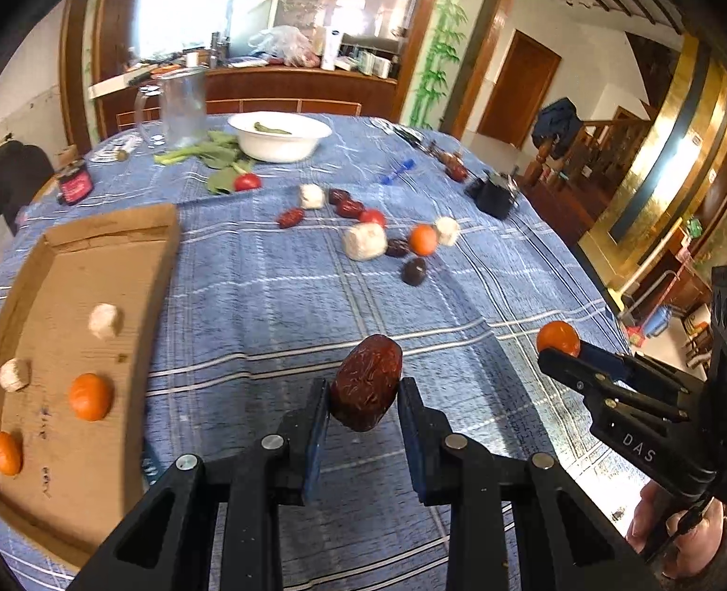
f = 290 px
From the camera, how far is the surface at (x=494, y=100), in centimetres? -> I'd estimate 343.2 cm.
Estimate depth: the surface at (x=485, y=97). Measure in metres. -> 3.413 m, roughly.
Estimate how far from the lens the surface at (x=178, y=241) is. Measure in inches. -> 9.2 in or so.
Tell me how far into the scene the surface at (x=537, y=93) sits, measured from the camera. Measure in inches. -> I'd say 125.9 in.
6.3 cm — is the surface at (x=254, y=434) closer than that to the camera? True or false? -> False.
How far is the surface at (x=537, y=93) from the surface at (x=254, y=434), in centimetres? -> That's roughly 537.9 cm.
